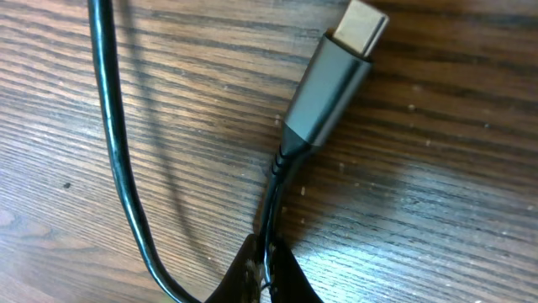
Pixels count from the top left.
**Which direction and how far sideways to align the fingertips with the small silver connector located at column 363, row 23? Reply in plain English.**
With respect to the gripper tips, the lateral displacement of the small silver connector located at column 363, row 23 is 1.8 centimeters right.

